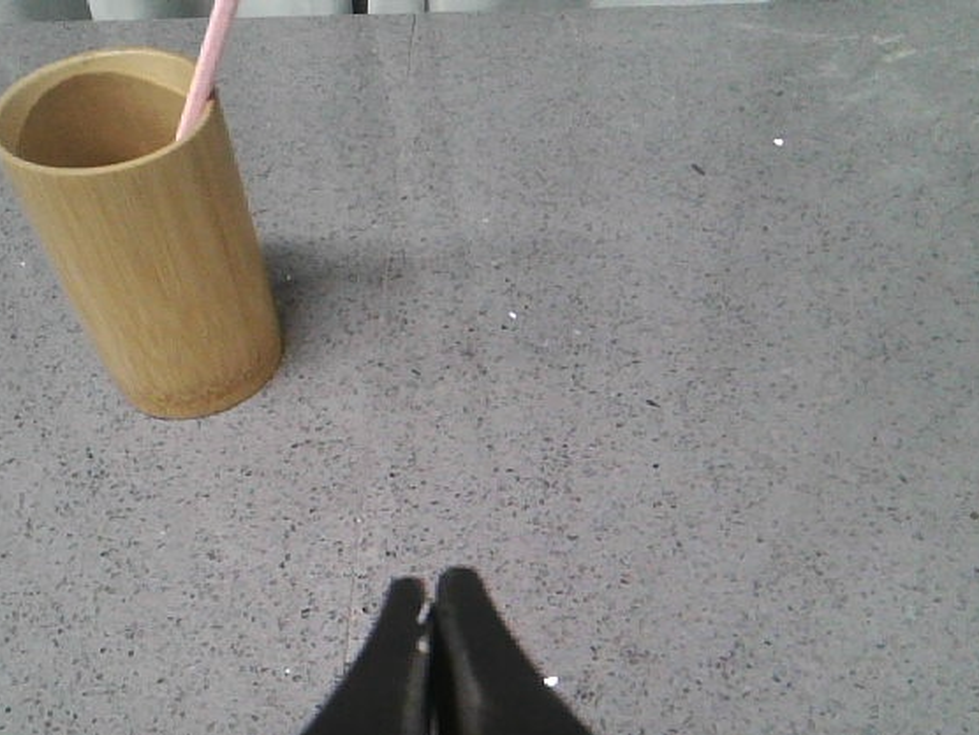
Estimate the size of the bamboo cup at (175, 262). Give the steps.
Physical size ≈ 14.7 cm
Edge pixels: (71, 59), (245, 397)
Size in the image = √((245 − 71)² + (397 − 59)²) = 380 px
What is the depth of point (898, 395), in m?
0.371
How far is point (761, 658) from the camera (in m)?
0.300
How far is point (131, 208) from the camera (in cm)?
29.2
